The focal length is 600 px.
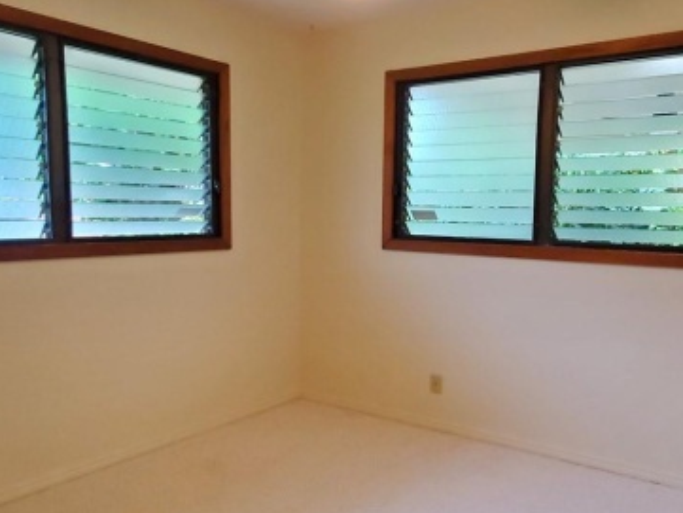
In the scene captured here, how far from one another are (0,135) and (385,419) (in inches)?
97.7

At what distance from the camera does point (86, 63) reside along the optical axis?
2.88 metres

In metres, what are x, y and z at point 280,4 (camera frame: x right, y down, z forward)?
(-0.32, -1.38, 3.37)

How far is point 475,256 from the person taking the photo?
326cm

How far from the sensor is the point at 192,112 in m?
3.38

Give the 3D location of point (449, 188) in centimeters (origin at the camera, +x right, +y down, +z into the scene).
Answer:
(63, -39, 343)

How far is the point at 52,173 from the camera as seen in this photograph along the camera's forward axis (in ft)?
9.05

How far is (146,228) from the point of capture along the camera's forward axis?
125 inches

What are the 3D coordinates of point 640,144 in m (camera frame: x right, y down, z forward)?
(1.42, -0.52, 2.76)

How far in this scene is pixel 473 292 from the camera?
3.28 meters

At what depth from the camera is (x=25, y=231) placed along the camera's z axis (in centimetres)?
271

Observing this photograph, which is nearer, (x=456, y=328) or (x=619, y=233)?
(x=619, y=233)

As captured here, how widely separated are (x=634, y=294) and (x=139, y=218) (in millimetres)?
2477

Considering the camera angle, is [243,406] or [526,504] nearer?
[526,504]

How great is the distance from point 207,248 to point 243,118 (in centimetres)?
79

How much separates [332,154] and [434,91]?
0.75 meters

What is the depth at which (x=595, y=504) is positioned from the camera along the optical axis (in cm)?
253

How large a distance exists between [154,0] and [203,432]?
229 centimetres

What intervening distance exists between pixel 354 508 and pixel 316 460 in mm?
522

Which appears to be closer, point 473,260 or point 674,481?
point 674,481

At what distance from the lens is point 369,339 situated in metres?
3.72
